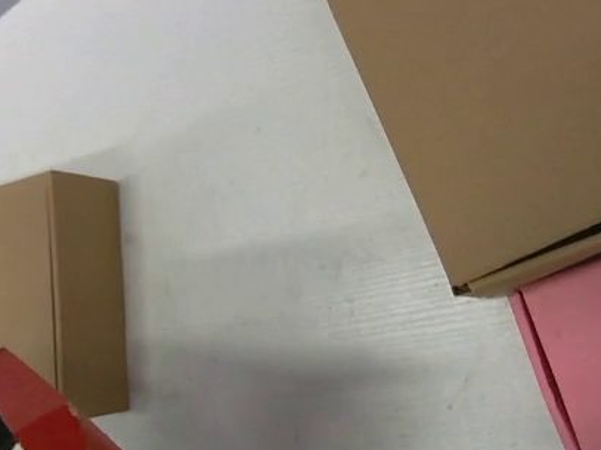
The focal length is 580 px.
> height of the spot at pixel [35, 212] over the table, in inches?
2.4
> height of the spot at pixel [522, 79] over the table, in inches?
2.5
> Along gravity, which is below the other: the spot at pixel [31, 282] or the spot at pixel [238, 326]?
spot at pixel [238, 326]
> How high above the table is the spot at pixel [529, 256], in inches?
2.4
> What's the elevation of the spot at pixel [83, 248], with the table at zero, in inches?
1.4
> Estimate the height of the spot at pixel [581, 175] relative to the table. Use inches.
2.5
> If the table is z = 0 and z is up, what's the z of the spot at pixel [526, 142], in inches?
2.5
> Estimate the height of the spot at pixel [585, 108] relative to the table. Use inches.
2.5
